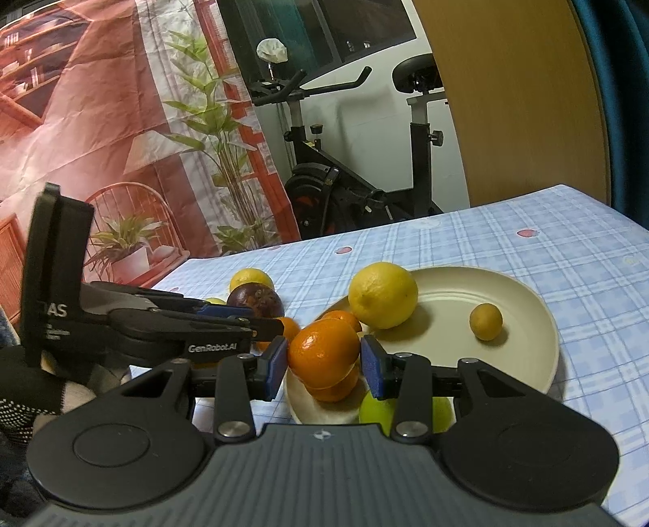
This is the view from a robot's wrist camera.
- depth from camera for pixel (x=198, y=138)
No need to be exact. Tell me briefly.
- By my estimate, pixel (x=198, y=138) is 1019 mm from the camera.
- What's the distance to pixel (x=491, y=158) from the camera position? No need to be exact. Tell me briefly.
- From the lens, pixel (x=491, y=158) is about 502 mm away.
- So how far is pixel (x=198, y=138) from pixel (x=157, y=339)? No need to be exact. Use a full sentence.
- The segment joining pixel (x=198, y=138) and pixel (x=157, y=339) has a length of 1106 mm.
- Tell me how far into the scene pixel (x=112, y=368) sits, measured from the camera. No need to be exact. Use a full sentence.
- The estimated depth of pixel (x=112, y=368) from the camera is 141 mm.
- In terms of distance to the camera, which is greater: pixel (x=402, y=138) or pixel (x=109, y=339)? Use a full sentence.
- Of pixel (x=402, y=138) and pixel (x=109, y=339), the one farther from the camera is pixel (x=402, y=138).
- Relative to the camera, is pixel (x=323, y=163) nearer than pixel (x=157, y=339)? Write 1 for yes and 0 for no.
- 0
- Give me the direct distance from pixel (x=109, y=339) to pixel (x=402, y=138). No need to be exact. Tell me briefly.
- As the crow flies, pixel (x=109, y=339) to pixel (x=402, y=138) is 1340 mm.
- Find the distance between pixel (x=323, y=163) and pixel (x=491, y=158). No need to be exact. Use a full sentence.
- The real-world distance between pixel (x=323, y=163) and pixel (x=491, y=158) is approximately 837 mm.
